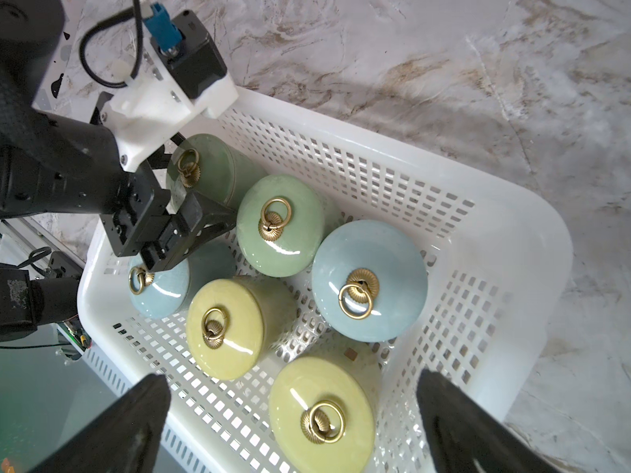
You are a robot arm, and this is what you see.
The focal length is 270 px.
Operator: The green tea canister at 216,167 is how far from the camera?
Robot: 230 mm
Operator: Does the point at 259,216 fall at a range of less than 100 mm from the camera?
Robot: no
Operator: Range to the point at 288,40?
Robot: 322 mm
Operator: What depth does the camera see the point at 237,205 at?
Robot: 238 mm
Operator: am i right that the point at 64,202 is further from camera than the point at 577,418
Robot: no
